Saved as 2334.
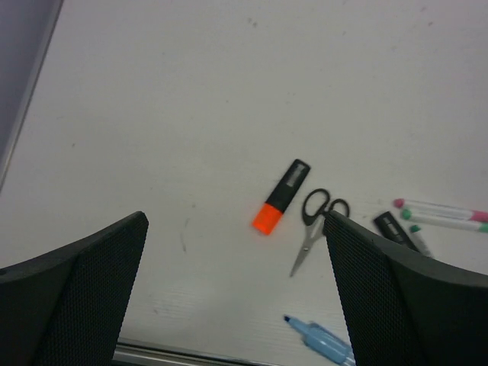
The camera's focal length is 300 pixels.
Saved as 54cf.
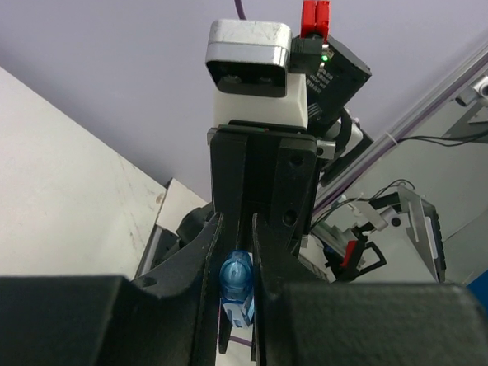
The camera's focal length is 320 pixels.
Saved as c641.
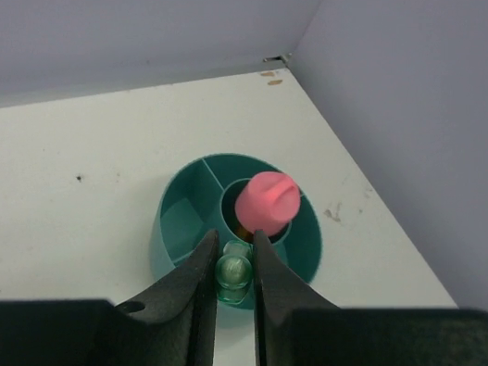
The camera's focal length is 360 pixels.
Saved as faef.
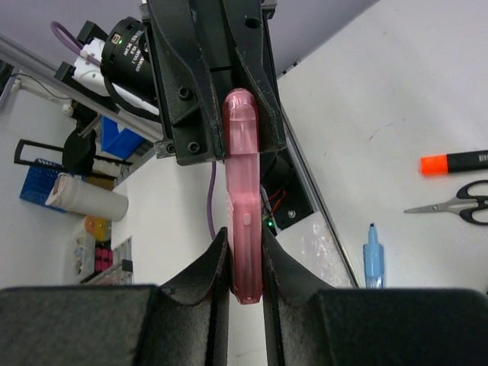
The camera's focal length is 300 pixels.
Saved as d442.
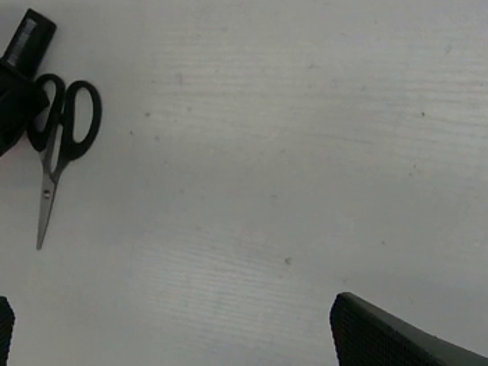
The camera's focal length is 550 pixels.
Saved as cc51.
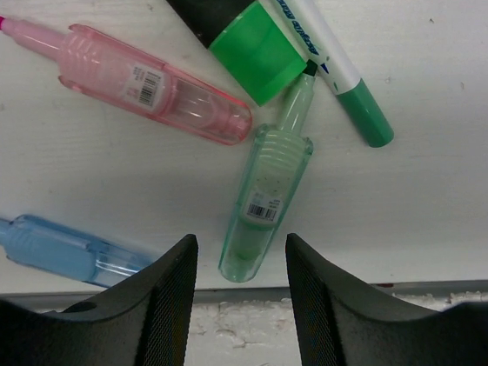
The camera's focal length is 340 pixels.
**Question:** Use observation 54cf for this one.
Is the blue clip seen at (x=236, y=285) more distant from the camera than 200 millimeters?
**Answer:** No

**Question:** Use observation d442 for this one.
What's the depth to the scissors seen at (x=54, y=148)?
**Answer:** About 356 millimeters

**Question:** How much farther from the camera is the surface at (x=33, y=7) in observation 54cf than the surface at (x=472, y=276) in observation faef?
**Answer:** 251 millimeters

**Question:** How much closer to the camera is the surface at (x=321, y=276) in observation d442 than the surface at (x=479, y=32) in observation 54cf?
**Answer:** 339 millimeters

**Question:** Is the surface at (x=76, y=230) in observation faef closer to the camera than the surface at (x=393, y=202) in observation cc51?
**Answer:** No

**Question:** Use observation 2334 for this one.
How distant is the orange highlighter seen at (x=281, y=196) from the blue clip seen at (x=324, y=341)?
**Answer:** About 173 millimeters

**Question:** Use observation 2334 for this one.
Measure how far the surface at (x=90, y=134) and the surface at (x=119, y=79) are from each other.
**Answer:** About 91 millimeters

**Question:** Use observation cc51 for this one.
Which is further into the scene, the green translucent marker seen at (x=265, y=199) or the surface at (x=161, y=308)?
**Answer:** The green translucent marker seen at (x=265, y=199)

